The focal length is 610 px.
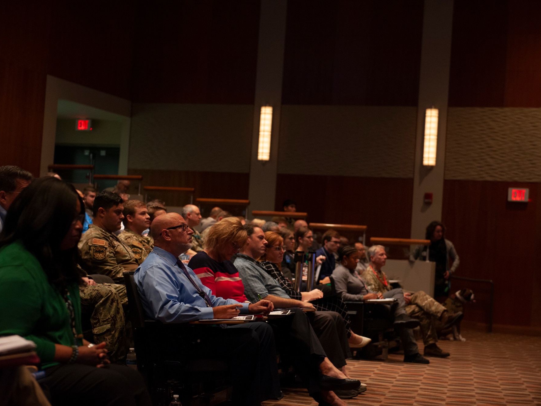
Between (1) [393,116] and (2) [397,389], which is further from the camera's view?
(1) [393,116]

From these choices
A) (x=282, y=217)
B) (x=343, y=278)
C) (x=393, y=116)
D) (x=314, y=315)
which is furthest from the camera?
(x=393, y=116)

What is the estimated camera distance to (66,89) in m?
9.82

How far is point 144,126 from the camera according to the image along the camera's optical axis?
11.4 m

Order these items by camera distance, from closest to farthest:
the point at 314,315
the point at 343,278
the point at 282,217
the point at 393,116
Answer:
the point at 314,315, the point at 343,278, the point at 282,217, the point at 393,116

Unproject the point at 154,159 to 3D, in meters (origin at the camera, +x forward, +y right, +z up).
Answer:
(11.34, -2.16, 0.80)

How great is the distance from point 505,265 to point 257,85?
5.19m

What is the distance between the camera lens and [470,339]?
8440mm

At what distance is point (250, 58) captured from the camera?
435 inches

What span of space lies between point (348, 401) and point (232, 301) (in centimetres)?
121

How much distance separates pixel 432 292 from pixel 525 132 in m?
3.56

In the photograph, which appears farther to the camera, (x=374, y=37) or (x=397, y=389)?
(x=374, y=37)

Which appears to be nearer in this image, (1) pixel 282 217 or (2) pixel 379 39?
(1) pixel 282 217

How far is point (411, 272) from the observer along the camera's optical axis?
26.1ft

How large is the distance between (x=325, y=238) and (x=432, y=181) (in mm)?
3944

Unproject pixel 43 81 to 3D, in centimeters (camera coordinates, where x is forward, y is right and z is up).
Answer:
(936, -347, 186)

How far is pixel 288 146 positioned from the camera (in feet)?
35.6

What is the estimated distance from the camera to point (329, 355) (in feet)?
13.5

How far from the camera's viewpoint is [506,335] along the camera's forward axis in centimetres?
941

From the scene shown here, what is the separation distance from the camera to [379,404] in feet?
13.2

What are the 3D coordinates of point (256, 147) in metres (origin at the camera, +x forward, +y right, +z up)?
(10.89, -0.24, 0.99)

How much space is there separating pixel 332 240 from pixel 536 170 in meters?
4.71

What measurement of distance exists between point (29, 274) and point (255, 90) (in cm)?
951
